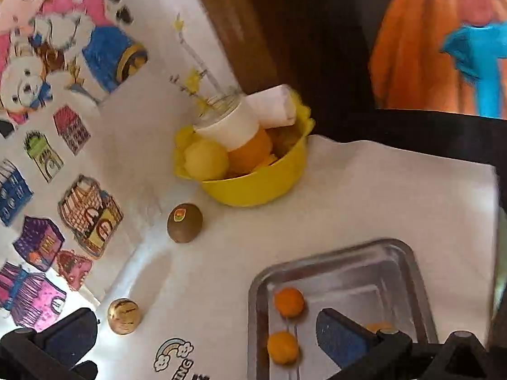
Taking min over x of the image's centre point and the tray seen at column 361, row 266, which would be picked, the centre or the object?
[A] the centre [B] the object
Answer: [A]
The tray seen at column 361, row 266 lands on which side, left or right, if the image is flipped top-to-bottom?
[A] right [B] left
Answer: [A]
